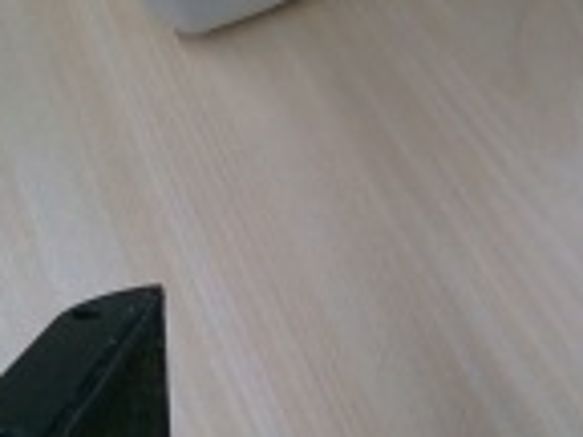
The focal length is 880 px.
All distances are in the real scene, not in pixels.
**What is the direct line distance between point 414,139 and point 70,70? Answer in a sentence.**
A string stretched from point 414,139 to point 70,70 would measure 4 in.

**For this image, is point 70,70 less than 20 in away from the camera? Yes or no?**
yes

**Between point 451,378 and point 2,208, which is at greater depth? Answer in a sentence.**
Of point 451,378 and point 2,208, the camera is farther from point 2,208.

